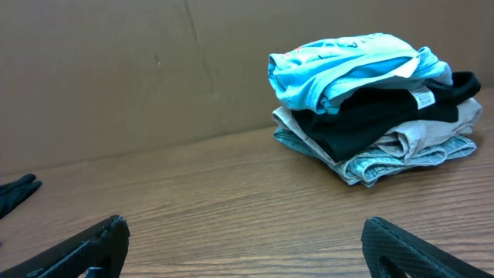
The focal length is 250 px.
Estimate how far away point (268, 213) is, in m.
0.363
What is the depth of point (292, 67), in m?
0.379
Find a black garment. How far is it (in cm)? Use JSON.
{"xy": [376, 109], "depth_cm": 32.8}
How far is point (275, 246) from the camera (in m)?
0.309
